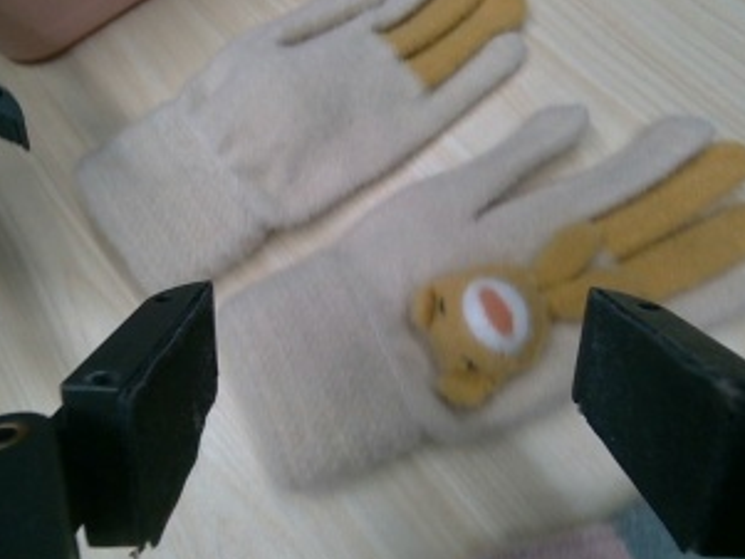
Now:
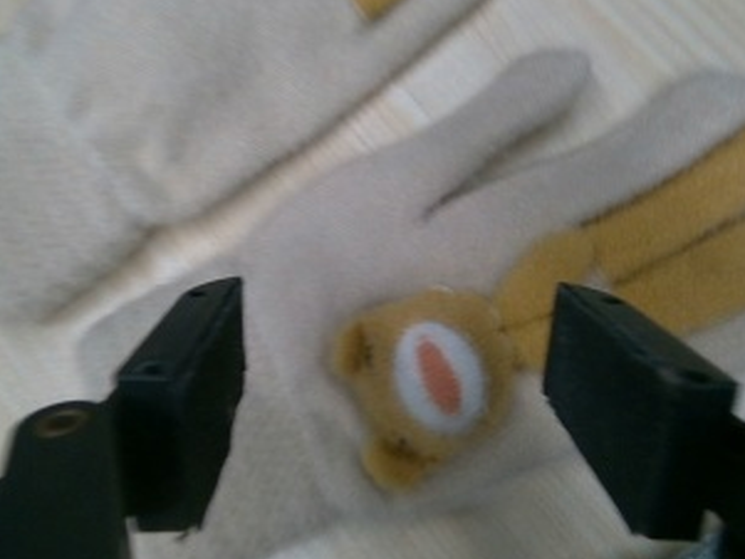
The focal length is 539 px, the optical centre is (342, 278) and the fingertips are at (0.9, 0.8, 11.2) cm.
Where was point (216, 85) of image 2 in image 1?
[323, 131]
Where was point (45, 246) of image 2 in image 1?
[197, 239]
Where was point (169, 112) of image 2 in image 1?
[289, 149]
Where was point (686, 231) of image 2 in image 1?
[669, 221]
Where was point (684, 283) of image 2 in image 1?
[671, 258]
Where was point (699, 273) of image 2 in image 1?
[681, 251]
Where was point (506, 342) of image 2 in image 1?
[542, 298]
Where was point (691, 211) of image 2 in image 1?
[671, 208]
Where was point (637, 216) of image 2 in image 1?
[631, 213]
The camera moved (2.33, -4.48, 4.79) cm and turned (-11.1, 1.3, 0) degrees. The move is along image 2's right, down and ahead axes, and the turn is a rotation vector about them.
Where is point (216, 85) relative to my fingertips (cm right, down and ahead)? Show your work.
Match in image 1: (323, 131)
Lens distortion: small
With the camera's turn undone = (323, 131) rotated by (11.1, -1.3, 0) degrees = (309, 11)
Disparity in x = 309 - 216 = 93 px
Pixels from centre = 309 - 342 = -33 px
Depth = (focal length · move right - pixels from centre · move ahead) / disparity = (539 · 2.33 - (-33) · 4.79) / 93 = (1255.87 - (-158.07)) / 93 = 1413.94 / 93 = 15.2 cm
Right of the camera = (x - centre x) · depth / focal length = (216 - 342) · 15.2 / 539 = -3.6 cm
Down from the camera = (y - centre y) · depth / focal length = (85 - 278) · 15.2 / 539 = -5.4 cm
Offset = (right, down, depth) - fingertips = (-3.6, -5.4, 15.2) - (0.9, 0.8, 11.2) = (-4.5, -6.2, 4.0) cm
If I closed now, would that point be between the fingertips? no
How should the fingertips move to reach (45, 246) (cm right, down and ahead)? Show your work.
Match in image 1: (197, 239)
Lens distortion: small
With the camera's turn undone = (197, 239) rotated by (11.1, -1.3, 0) degrees = (179, 131)
Disparity in x = 179 - 45 = 134 px
Pixels from centre = 179 - 342 = -163 px
Depth = (focal length · move right - pixels from centre · move ahead) / disparity = (539 · 2.33 - (-163) · 4.79) / 134 = (1255.87 - (-780.77)) / 134 = 2036.64 / 134 = 15.2 cm
Right of the camera = (x - centre x) · depth / focal length = (45 - 342) · 15.2 / 539 = -8.4 cm
Down from the camera = (y - centre y) · depth / focal length = (246 - 278) · 15.2 / 539 = -0.9 cm
Offset = (right, down, depth) - fingertips = (-8.4, -0.9, 15.2) - (0.9, 0.8, 11.2) = (-9.3, -1.7, 4.0) cm
If I closed now, would that point be between the fingertips? no
